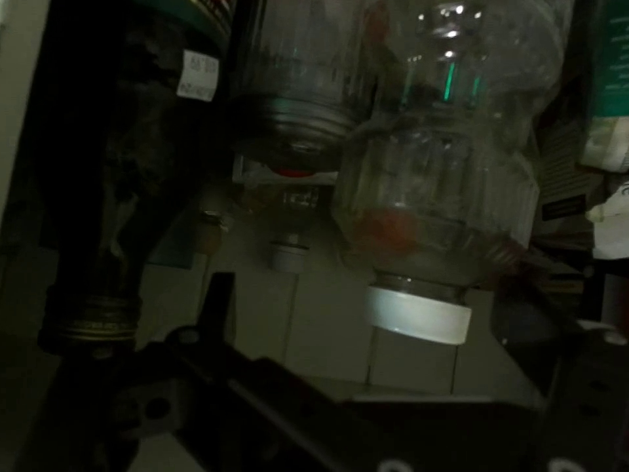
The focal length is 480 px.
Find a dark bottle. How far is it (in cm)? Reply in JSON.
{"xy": [118, 139], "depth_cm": 17.8}
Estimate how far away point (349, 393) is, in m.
0.429
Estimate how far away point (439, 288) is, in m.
0.171
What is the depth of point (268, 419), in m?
0.082
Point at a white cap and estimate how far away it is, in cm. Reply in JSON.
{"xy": [426, 318], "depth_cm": 16.8}
